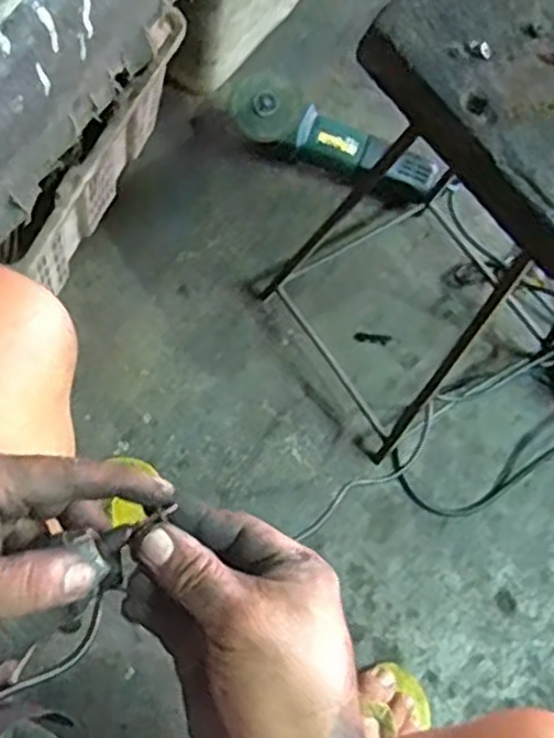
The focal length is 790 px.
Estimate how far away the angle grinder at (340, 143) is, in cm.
106.0
